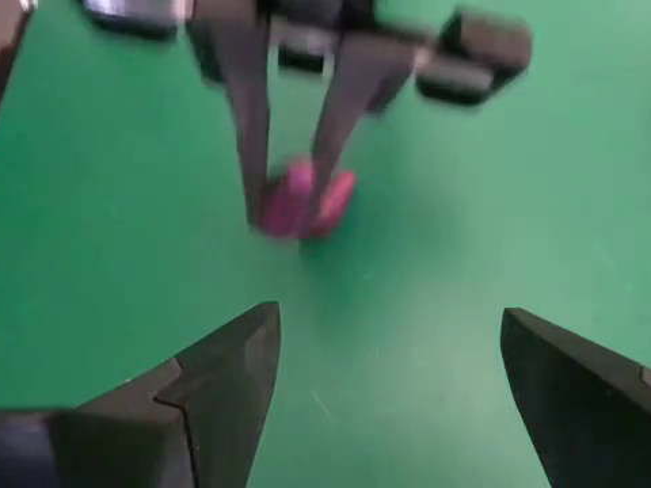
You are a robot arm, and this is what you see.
Prompt: How far is the spot at [625, 423] from where the picture was taken? In millimeters, please.
Response: ~62 mm

Prompt: How far from the camera would you say the spot at [118, 83] is? In millimeters, please.
Response: ~376 mm

Prompt: From this vantage point, how far off is the spot at [506, 239]? In millimeters, please.
Response: ~256 mm

Prompt: Distance of the spot at [535, 216] from the lens? In millimeters, please.
Response: ~260 mm

